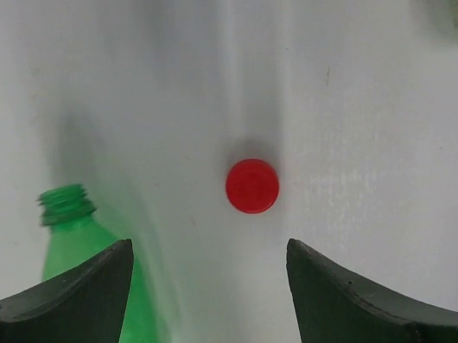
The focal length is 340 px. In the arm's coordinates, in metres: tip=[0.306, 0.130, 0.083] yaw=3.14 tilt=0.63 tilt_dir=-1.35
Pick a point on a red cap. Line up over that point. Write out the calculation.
Red cap: at (252, 186)
Going straight down, the gripper lands at: (227, 206)
Offset right in the image ≈ 0.016 m
Offset up in the image ≈ 0.015 m
Image right, in the arm's axes = (cos(yaw), sin(yaw)) = (cos(3.14), sin(3.14)) = (-1.000, 0.002)
Image up, in the arm's axes = (-sin(yaw), cos(yaw)) = (-0.002, -1.000)
Move = offset right × image right + offset up × image up = 0.016 × (-1.000, 0.002) + 0.015 × (-0.002, -1.000) = (-0.016, -0.015) m
Goal = tip + move = (0.306, 0.130) + (-0.016, -0.015) = (0.290, 0.115) m
Length of the move = √((-0.016)² + (-0.015)²) = 0.022 m
Lined up before moving (within 0.02 m)? 0.022 ≥ 0.02, so no
